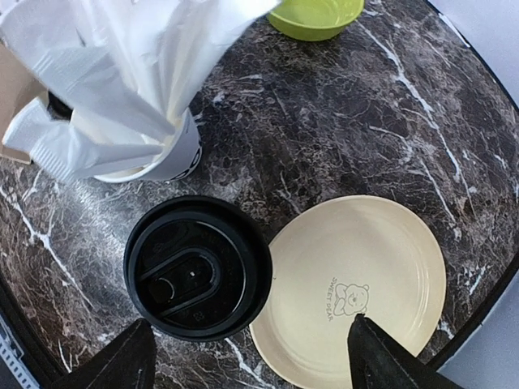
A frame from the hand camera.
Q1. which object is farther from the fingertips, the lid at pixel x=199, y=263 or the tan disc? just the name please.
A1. The tan disc

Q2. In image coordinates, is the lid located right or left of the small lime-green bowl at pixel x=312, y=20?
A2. Left

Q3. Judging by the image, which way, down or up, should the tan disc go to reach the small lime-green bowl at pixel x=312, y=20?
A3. Up

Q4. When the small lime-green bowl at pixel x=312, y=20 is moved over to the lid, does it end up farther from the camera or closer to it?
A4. Closer

